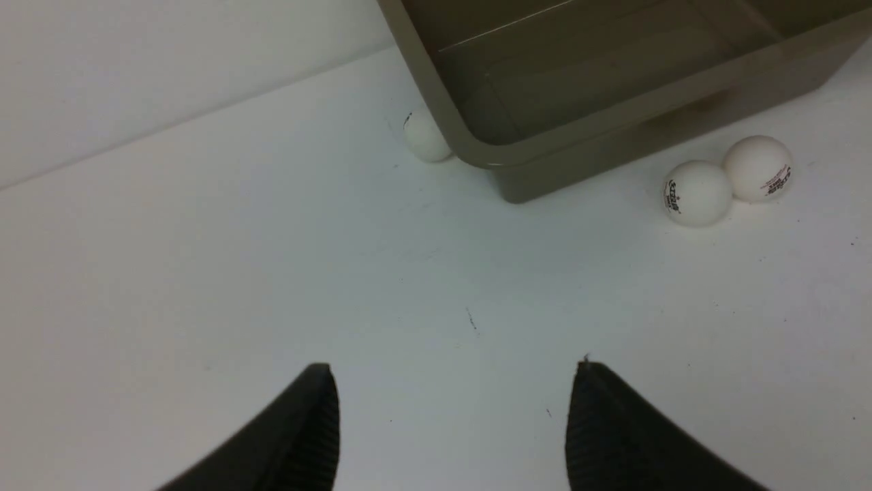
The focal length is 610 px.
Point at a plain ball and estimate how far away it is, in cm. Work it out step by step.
Location: (428, 145)
Opposite edges: (410, 113), (436, 161)
Apparent size = √((436 − 410)² + (161 − 113)²) = 55 px
True size ≈ 3.8 cm
Depth = focal length × true size / apparent size = 610 × 3.8 / 55 = 42.1 cm
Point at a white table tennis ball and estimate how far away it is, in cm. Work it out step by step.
Location: (697, 189)
Opposite edges: (697, 160), (697, 226)
Apparent size = 226 − 160 = 66 px
True size ≈ 4.0 cm
Depth = focal length × true size / apparent size = 610 × 4.0 / 66 = 37.0 cm
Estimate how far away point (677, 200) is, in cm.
37.5
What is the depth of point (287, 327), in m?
0.399
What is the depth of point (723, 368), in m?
0.347
